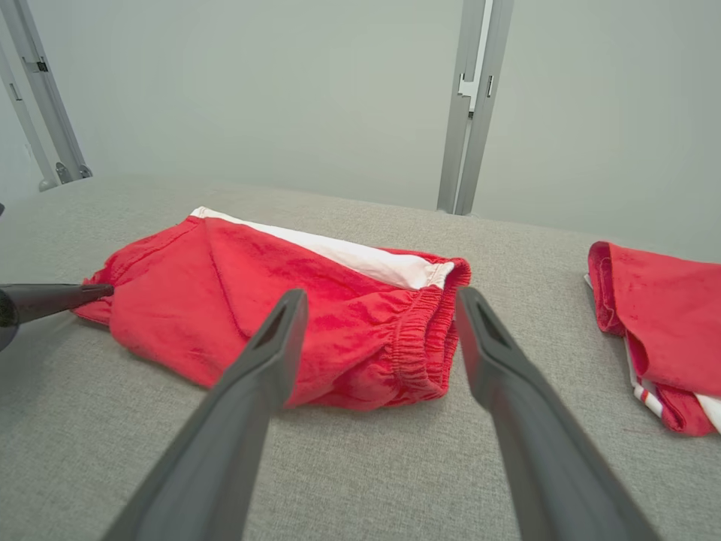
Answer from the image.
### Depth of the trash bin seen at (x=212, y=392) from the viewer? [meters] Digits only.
can't see any trash bin

### Locate any garment and estimate the distance from the camera (meters).
(x=201, y=300), 0.289 m

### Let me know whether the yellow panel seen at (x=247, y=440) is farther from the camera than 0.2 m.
yellow panel not found

### What's the range from the camera to the surface at (x=649, y=264)? [meters] Digits only.
0.306

### Find any jersey. Give the pixel, then the depth in meters.
(x=713, y=330), 0.263 m

### What's the distance to the surface at (x=247, y=58) from the camera position? [meters] Digits only.
0.743

